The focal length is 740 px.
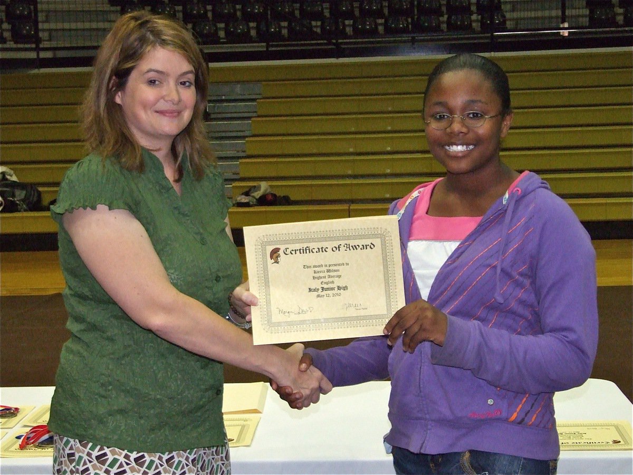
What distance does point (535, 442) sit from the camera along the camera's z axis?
1.29m

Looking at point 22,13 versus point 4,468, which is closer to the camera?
point 4,468

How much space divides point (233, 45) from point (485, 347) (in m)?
10.4

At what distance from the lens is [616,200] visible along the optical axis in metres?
8.09

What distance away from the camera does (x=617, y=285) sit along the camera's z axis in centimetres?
606

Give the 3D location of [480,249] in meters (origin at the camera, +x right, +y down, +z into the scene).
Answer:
(0.29, 0.02, 1.31)

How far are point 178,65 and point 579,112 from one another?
9180 millimetres

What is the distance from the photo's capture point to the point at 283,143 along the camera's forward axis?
10.0 meters

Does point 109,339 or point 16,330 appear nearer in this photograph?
point 109,339

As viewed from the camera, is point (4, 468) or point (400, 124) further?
point (400, 124)

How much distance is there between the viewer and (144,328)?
1.42 metres

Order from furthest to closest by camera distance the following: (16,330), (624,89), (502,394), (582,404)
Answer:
(624,89) > (16,330) > (582,404) > (502,394)

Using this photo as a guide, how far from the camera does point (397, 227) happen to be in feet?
4.65

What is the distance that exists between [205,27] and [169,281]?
9.40 m

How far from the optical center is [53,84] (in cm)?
1115

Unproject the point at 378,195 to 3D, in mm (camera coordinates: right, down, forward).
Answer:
(768, -520, 9156)

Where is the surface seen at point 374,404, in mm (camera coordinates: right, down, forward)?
(166, 481, 2129)

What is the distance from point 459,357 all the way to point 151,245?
60 cm

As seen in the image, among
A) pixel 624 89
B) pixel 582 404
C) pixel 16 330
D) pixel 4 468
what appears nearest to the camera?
pixel 4 468

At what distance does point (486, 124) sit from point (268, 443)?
0.99 metres

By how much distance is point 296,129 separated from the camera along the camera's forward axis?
33.4 feet

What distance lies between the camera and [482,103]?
1339 millimetres

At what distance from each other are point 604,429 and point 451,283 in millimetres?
884
